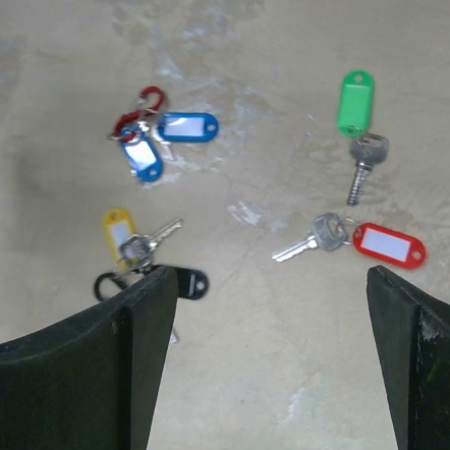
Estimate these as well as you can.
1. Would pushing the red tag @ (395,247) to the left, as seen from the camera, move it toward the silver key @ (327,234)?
yes
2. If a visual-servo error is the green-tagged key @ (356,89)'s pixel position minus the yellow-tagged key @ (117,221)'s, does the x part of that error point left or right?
right
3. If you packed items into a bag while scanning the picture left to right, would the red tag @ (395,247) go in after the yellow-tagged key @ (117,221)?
yes
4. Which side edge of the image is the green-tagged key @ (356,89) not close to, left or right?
left
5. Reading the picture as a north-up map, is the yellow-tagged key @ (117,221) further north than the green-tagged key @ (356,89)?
no
